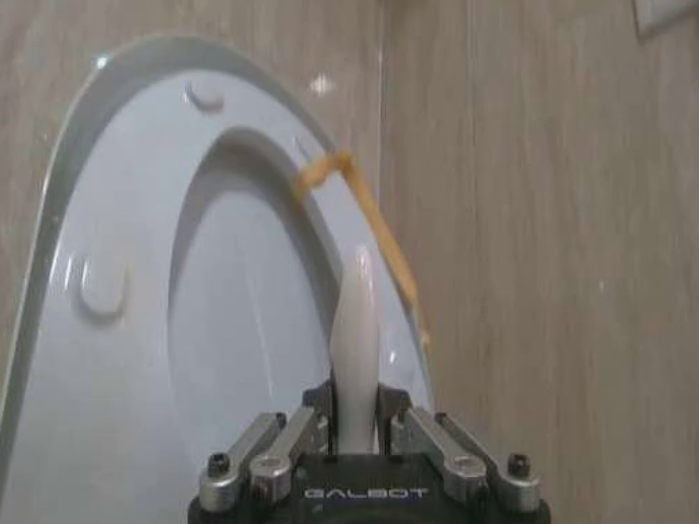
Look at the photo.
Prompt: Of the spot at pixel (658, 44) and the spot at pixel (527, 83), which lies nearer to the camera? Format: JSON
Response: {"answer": "spot at pixel (658, 44)"}

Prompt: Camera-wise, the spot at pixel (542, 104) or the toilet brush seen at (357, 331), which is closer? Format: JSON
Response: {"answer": "toilet brush seen at (357, 331)"}

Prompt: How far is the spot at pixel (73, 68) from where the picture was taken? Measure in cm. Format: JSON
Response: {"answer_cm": 63}

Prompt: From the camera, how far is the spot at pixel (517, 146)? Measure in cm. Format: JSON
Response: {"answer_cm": 81}

